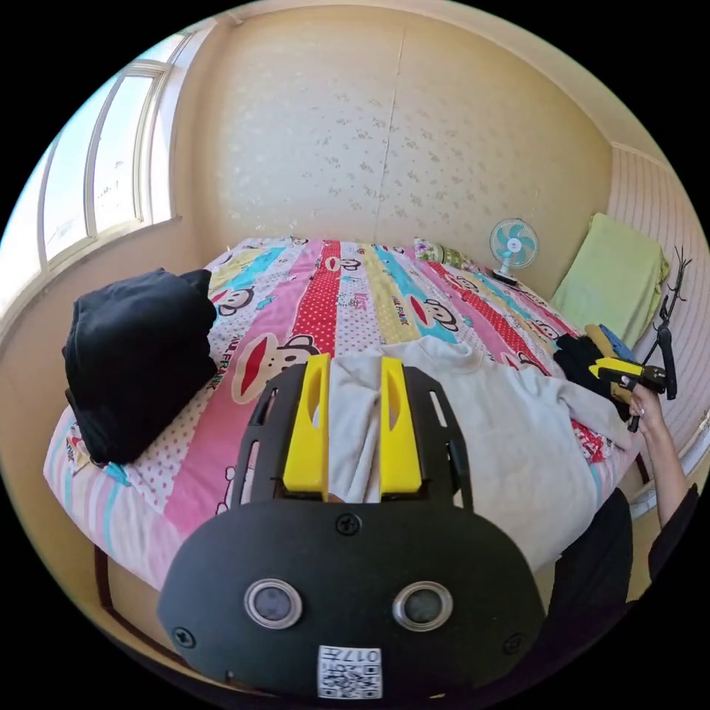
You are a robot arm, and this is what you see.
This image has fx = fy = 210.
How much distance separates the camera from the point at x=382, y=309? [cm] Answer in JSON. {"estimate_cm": 69.2}
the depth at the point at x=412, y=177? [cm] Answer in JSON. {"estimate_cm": 120.0}
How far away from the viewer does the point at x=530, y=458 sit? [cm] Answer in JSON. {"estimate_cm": 32.6}
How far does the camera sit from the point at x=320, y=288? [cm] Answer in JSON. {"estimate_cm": 77.7}
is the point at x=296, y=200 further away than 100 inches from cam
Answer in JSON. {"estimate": false}
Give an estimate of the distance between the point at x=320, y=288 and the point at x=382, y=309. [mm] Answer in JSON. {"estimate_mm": 268}
